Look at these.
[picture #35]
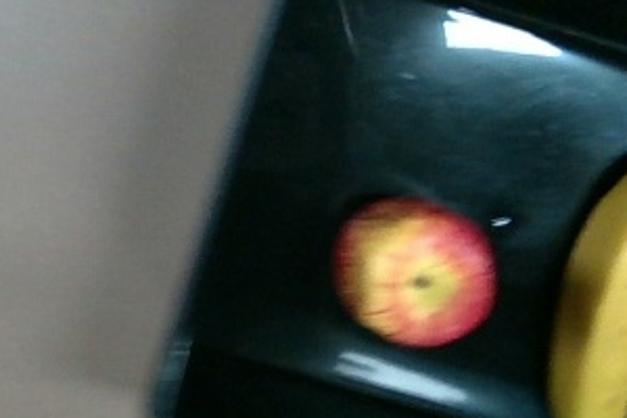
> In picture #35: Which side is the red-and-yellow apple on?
right
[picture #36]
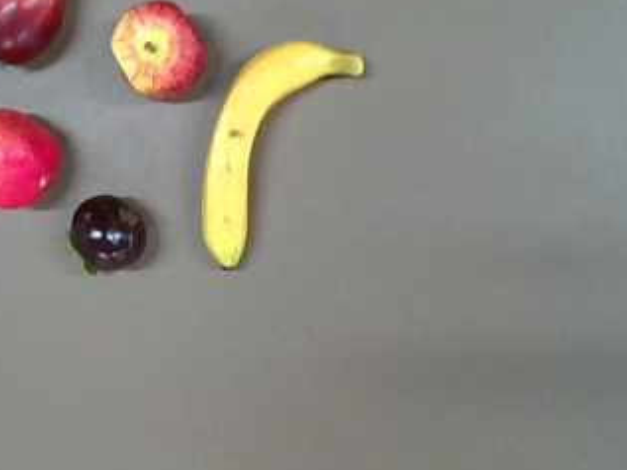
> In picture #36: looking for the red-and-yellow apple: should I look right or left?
left
